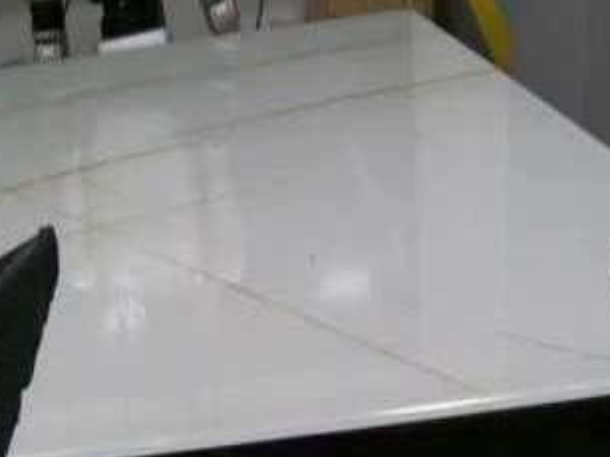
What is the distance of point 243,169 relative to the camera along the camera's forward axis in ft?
1.500

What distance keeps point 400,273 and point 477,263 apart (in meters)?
0.037

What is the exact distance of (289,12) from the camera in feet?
8.145

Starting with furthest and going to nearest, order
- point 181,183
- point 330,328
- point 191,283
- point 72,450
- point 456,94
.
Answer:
point 456,94 → point 181,183 → point 191,283 → point 330,328 → point 72,450

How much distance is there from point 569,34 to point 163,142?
1170mm

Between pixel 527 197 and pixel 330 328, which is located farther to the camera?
pixel 527 197

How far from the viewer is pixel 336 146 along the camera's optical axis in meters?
0.480

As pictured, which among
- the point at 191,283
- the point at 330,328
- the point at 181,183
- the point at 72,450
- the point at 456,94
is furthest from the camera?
the point at 456,94

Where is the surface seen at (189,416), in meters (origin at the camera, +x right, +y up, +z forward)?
(-0.044, -0.053, 0.240)

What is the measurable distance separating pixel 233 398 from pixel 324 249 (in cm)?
11.3

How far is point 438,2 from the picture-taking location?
2.356 meters

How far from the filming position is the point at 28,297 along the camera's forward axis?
0.107 metres

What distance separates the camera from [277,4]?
2.477 metres

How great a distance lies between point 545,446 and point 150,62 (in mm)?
693

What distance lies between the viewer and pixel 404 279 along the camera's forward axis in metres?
0.309

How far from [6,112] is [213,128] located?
29.1 centimetres

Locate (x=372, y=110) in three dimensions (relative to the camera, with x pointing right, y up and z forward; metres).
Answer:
(0.057, 0.075, 0.549)

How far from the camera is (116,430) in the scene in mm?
238

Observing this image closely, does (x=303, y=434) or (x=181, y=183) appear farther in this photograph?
(x=181, y=183)

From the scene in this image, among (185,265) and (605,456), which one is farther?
(185,265)

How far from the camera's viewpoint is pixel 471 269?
1.020 ft

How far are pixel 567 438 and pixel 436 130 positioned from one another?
0.838 ft

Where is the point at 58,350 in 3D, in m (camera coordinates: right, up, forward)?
(-0.113, -0.042, 0.287)
